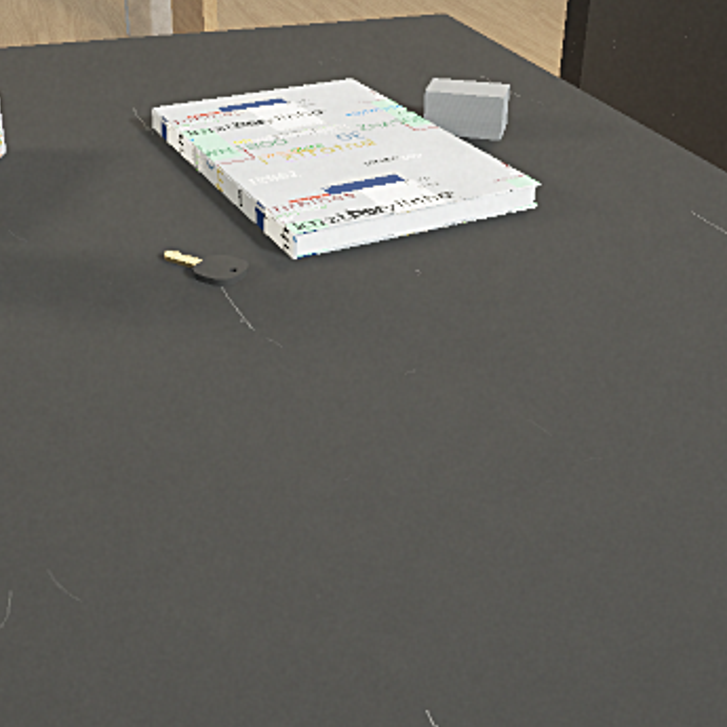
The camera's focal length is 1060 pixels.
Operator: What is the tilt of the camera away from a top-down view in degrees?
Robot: 58
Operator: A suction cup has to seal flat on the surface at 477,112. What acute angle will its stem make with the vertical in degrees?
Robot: 90
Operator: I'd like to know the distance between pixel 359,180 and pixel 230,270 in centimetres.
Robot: 11
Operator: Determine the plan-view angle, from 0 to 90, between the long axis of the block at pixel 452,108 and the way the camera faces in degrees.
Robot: 77
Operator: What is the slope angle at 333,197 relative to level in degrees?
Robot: 0
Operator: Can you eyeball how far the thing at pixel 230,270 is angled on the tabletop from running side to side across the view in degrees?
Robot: 28
